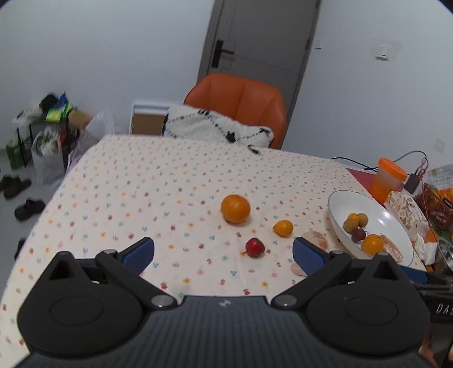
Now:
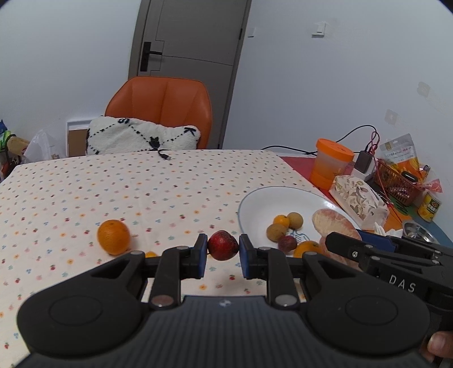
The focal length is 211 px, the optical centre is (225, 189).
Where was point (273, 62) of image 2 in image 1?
[338, 77]
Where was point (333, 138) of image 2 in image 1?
[390, 158]
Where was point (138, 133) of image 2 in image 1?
[216, 126]
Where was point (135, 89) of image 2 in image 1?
[214, 85]
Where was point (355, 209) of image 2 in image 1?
[403, 221]
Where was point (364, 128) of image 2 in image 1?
[416, 153]
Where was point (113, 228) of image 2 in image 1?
[239, 201]
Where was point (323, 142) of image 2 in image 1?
[384, 160]
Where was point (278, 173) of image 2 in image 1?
[345, 182]
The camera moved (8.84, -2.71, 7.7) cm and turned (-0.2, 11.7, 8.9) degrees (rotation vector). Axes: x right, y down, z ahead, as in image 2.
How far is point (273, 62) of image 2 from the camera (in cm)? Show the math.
In image 1: (338, 77)
Lens distortion: too large to triangulate
Depth by eye ≈ 120.4 cm
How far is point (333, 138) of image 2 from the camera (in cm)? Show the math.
In image 1: (390, 158)
Lens distortion: too large to triangulate
Depth by eye ≈ 91.5 cm
